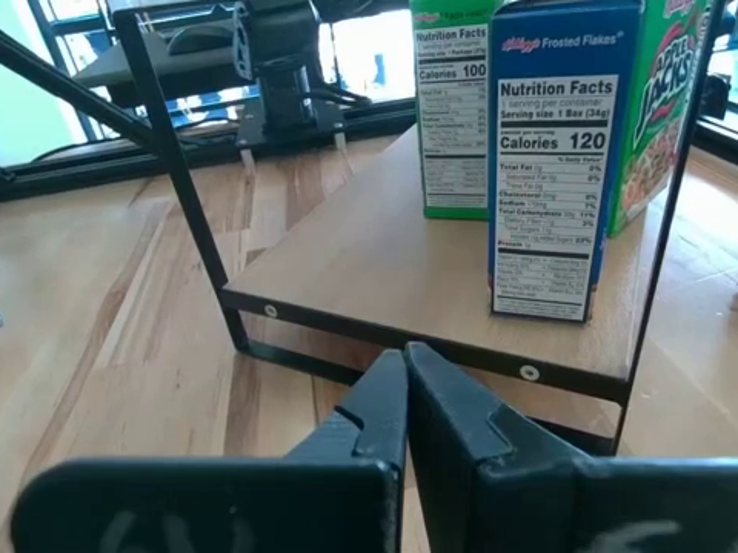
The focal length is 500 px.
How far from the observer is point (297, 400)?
0.839ft

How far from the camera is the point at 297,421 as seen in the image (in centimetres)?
24.3

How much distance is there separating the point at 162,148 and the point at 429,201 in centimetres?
15.1

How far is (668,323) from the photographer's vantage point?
0.889ft

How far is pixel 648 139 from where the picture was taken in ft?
0.811

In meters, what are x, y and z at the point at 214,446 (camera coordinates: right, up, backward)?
(-0.074, -0.081, -0.236)

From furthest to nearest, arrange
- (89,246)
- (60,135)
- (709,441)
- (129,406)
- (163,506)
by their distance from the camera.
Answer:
(60,135), (89,246), (129,406), (709,441), (163,506)

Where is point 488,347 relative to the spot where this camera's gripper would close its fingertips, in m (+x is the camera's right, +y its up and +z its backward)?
(0.041, -0.011, -0.097)

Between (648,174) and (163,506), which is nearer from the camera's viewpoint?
(163,506)

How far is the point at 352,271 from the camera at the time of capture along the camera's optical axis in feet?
0.875

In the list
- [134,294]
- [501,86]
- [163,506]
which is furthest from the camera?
[134,294]

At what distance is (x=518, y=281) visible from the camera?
0.681ft

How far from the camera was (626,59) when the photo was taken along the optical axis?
15.0 cm

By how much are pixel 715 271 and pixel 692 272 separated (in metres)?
0.013

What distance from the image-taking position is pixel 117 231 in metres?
0.456

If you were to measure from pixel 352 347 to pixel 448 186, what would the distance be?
108mm

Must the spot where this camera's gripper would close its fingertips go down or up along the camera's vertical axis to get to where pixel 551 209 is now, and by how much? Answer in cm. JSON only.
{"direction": "up", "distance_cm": 4.3}

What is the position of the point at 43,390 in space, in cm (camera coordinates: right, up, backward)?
(-18.9, -6.6, -28.3)

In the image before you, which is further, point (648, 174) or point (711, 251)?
point (711, 251)

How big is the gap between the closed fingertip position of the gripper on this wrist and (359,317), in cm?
12.5

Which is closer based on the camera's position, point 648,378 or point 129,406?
point 648,378

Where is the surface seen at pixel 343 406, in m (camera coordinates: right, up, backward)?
(-0.004, -0.019, -0.074)

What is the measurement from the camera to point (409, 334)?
0.726ft

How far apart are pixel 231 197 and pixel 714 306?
0.400 meters

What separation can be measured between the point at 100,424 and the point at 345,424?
23.9cm

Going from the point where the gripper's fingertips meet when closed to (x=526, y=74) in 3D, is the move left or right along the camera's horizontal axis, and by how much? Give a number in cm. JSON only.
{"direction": "right", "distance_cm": 4.3}

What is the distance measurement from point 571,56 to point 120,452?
0.833 ft
